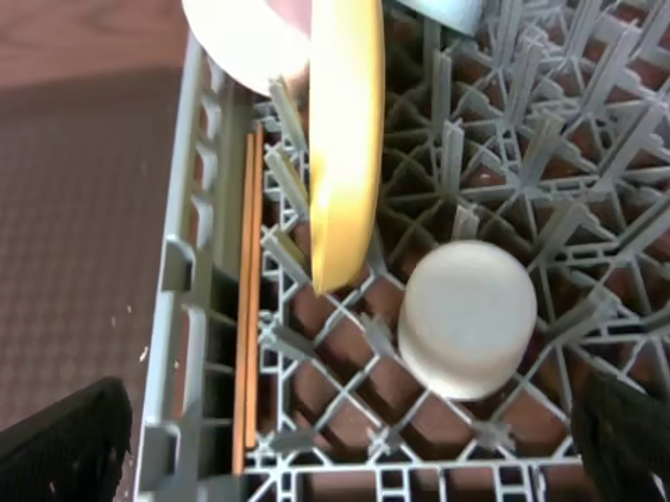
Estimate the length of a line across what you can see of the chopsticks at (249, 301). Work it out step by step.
Real span ≈ 25.0 cm
Edge pixels: (243, 470), (256, 129)
Span in pixels = √((256 − 243)² + (470 − 129)²) = 341 px
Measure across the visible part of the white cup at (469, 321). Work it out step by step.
Real span ≈ 5.7 cm
Edge pixels: (404, 299), (528, 341)
Span in pixels = √((528 − 404)² + (341 − 299)²) = 131 px
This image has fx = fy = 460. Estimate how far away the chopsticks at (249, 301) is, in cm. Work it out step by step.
Depth = focal length × real span / span in pixels = 460 × 25.0 / 341 = 33.7 cm
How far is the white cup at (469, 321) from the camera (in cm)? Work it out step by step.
Depth = focal length × real span / span in pixels = 460 × 5.7 / 131 = 20.0 cm
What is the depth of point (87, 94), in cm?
43.4
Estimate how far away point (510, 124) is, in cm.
33.4
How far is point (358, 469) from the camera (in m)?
0.272
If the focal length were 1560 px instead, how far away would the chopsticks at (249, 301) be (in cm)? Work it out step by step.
Depth = focal length × real span / span in pixels = 1560 × 25.0 / 341 = 114.4 cm
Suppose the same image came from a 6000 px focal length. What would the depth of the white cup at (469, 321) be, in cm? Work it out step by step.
Depth = focal length × real span / span in pixels = 6000 × 5.7 / 131 = 261.1 cm
